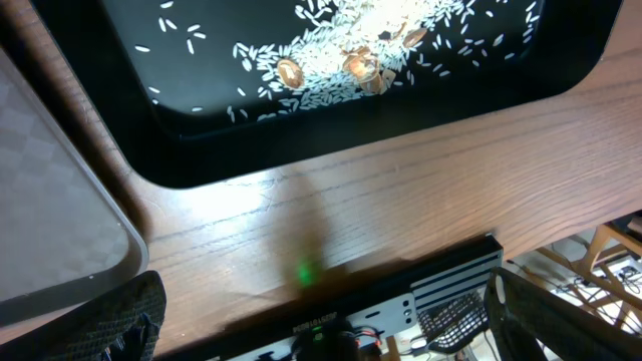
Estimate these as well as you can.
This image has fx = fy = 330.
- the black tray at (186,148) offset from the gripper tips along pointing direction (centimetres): 11.5
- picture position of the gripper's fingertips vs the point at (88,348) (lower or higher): higher
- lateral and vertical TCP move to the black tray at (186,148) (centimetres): left by 8.1 / up by 0.6
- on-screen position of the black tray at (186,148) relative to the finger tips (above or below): above
